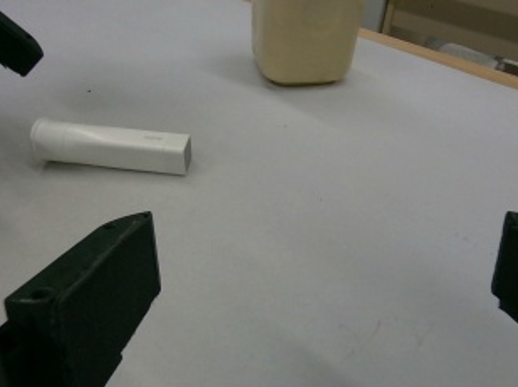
* **the tube near (109, 146) tip-to-tip length:** 3.5 in.
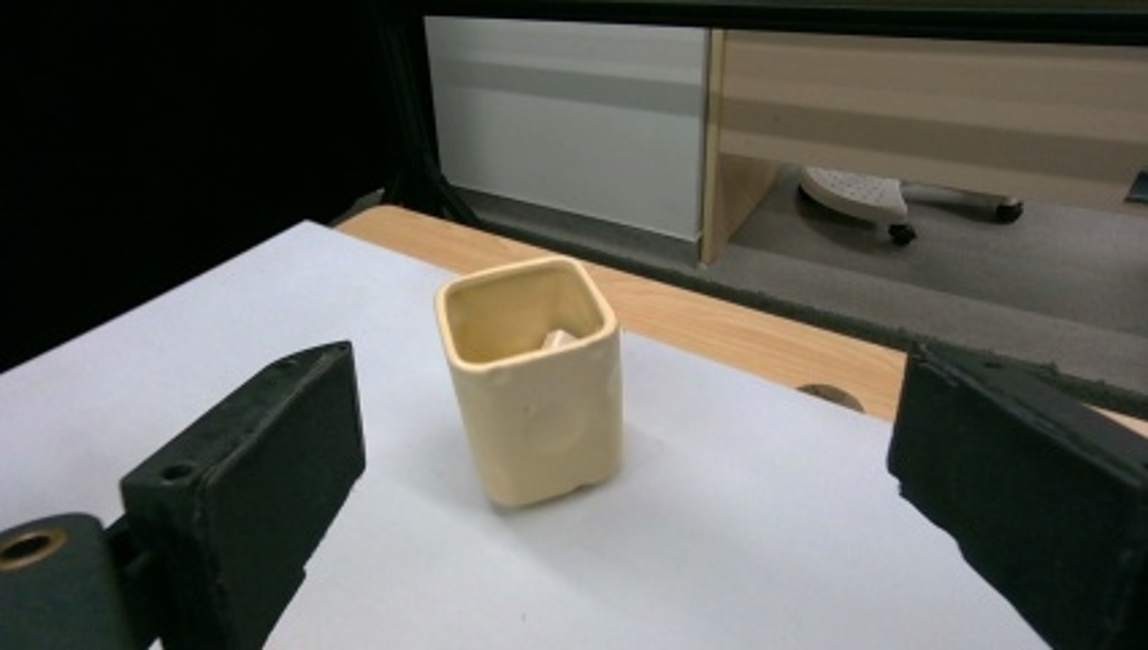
* **the cup near (532, 388) tip-to-tip length:** 5.0 in.
